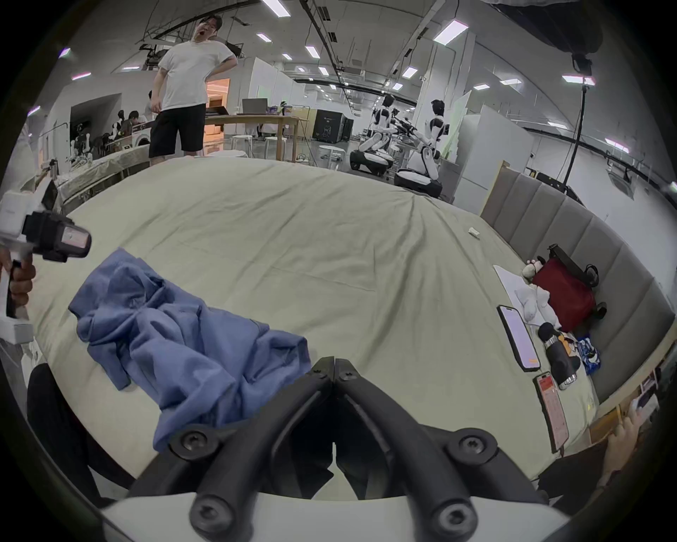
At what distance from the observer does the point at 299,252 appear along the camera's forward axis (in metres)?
0.351

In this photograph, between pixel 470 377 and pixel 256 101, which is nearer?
pixel 470 377

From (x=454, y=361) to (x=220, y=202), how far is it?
60.9 centimetres

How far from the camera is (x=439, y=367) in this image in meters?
0.224

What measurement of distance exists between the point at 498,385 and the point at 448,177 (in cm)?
355.5

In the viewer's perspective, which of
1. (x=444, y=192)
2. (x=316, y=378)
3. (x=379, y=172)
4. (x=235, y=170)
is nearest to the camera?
(x=316, y=378)

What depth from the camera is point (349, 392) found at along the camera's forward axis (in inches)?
2.71

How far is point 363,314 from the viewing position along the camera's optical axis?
274mm

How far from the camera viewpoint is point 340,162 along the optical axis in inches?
146.47

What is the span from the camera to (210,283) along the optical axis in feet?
0.838

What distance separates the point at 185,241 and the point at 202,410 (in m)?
0.341

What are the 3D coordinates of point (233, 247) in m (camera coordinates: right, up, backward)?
(-0.187, 0.041, -0.325)

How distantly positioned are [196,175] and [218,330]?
0.770 m

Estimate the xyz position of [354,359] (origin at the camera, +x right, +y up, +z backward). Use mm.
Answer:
(18, -103, -218)

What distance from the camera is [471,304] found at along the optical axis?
13.21 inches

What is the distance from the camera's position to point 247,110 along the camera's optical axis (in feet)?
5.032

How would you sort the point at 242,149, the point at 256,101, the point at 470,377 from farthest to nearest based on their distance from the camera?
the point at 242,149, the point at 256,101, the point at 470,377

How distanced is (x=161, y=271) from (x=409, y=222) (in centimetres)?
61.9

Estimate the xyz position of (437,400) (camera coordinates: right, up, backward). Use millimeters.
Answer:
(117, -154, -188)

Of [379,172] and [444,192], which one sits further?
[379,172]

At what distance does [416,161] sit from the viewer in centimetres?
300.2

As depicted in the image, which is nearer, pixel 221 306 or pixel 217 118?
pixel 221 306

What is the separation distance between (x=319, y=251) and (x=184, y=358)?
28.7 centimetres
